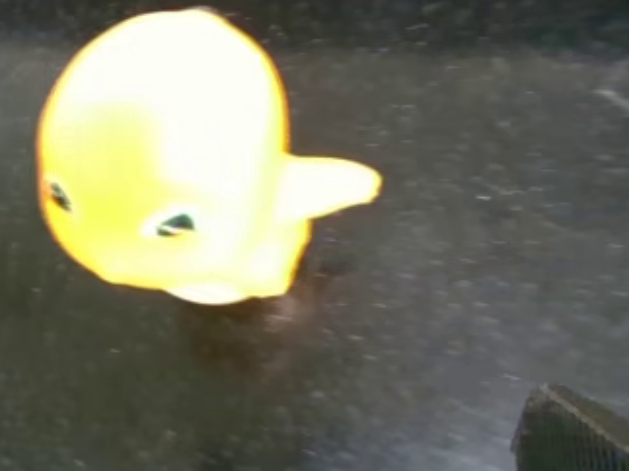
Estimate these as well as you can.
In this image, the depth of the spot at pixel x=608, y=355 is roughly two hundred fifty-one millimetres.
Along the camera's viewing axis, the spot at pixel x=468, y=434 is two hundred forty-one millimetres out.
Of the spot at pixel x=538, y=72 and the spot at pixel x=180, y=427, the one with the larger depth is the spot at pixel x=538, y=72.
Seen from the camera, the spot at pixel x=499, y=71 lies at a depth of two hundred ninety millimetres.
